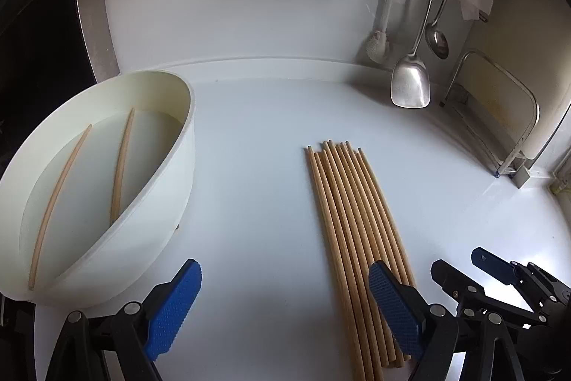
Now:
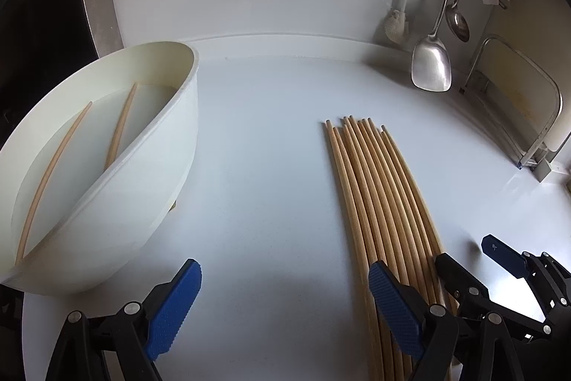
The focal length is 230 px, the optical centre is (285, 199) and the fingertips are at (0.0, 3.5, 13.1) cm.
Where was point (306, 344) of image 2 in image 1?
[294, 342]
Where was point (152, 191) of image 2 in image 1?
[162, 218]
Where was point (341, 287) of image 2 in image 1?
[322, 293]
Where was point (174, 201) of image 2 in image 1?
[178, 224]
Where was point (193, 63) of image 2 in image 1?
[190, 101]
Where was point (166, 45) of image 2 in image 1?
[162, 76]
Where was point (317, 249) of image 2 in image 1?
[301, 261]
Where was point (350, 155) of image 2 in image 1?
[328, 178]
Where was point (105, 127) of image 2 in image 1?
[108, 151]
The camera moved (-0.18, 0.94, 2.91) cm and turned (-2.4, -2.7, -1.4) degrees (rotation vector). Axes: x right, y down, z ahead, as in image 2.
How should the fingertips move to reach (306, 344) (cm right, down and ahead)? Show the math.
In image 1: (294, 342)
Lens distortion: noticeable, but triangulation still works here
With the camera's turn undone = (294, 342) rotated by (2.4, 2.7, 1.4) degrees = (301, 330)
Disparity in y = 330 − 344 = -14 px
Pixels from centre = 330 − 199 = 131 px
Depth = (focal length × move down − pixels from centre × move ahead) / disparity = (230 × 0.94 − 131 × 2.91) / (-14) = (216.2 − 381.21) / (-14) = -165.01 / (-14) = 11.8 cm
Right of the camera ≈ 1.2 cm
Down from the camera ≈ 8.8 cm
From the fingertips = (right, down, depth) − fingertips = (1.2, 8.8, 11.8) − (0.0, 3.5, 13.1) = (1.2, 5.3, -1.3) cm
Would the fingertips close on that exact spot? no
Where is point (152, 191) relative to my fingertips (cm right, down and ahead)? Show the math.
In image 1: (162, 218)
Lens distortion: noticeable, but triangulation still works here
With the camera's turn undone = (162, 218) rotated by (2.4, 2.7, 1.4) degrees = (176, 205)
Disparity in x = 176 − 152 = 24 px
Pixels from centre = 176 − 285 = -109 px
Depth = (focal length × move right − pixels from centre × move ahead) / disparity = (230 × (-0.18) − (-109) × 2.91) / 24 = (-41.4 − (-317.19)) / 24 = 275.79 / 24 = 11.5 cm
Right of the camera ≈ -7.5 cm
Down from the camera ≈ -0.4 cm
From the fingertips = (right, down, depth) − fingertips = (-7.5, -0.4, 11.5) − (0.0, 3.5, 13.1) = (-7.5, -3.9, -1.6) cm
Would the fingertips close on that exact spot? no
